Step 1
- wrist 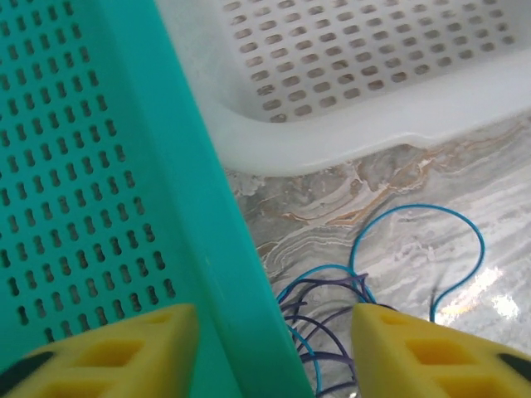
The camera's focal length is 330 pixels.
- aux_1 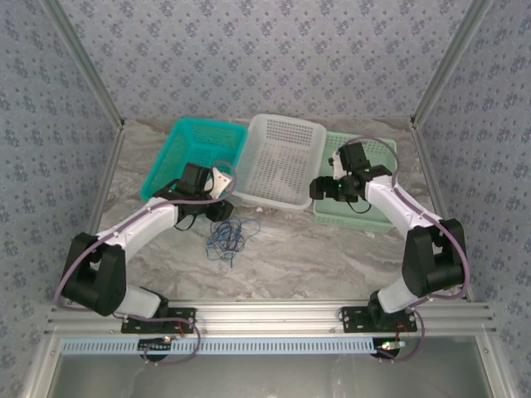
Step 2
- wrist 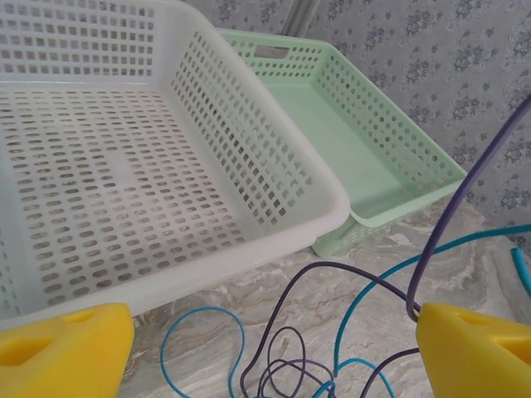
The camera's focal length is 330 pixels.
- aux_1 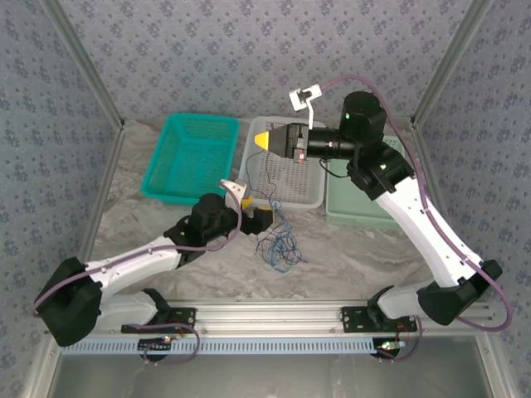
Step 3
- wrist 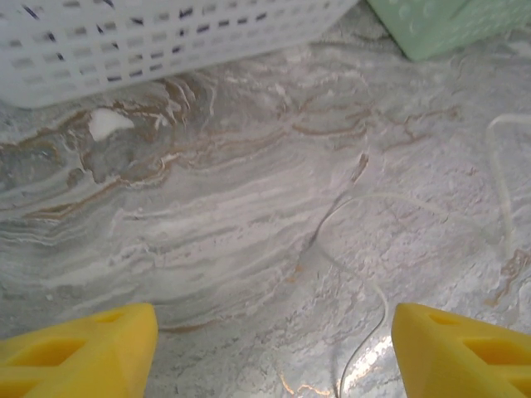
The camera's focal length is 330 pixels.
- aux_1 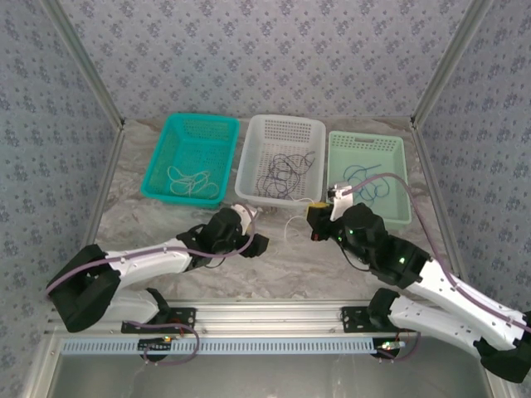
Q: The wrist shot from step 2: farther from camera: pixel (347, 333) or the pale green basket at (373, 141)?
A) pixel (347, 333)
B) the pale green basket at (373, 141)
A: B)
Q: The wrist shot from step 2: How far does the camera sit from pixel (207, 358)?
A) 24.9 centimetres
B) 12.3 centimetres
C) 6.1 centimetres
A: A)
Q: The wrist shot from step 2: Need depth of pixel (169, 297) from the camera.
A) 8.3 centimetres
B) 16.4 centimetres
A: B)
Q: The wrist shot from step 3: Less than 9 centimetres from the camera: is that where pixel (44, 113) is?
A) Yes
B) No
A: B)
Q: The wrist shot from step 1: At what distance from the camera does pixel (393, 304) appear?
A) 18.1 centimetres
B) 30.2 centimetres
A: A)
